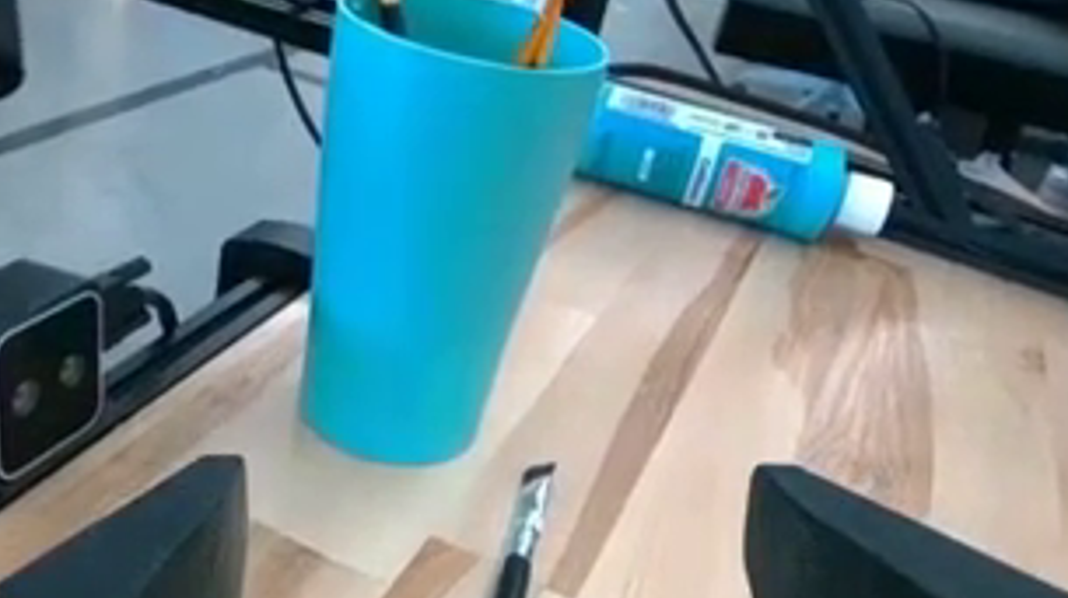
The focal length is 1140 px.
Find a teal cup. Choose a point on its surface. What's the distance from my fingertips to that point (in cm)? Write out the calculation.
Where the fingertips would meet: pixel (502, 506), depth: about 10.9 cm
Teal cup: pixel (449, 127), depth: about 28.9 cm
Forward = object depth - fingertip depth = 28.9 - 10.9 = 18.0 cm
Right of the fingertips: about 0.4 cm
Down from the fingertips: about -6.5 cm
Total distance = sqrt(forward^2 + right^2 + down^2) = sqrt(18.0^2 + 0.4^2 + (-6.5)^2) = 19.1 cm
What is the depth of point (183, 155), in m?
2.599
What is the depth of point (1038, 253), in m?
0.575
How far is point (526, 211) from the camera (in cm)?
31.3
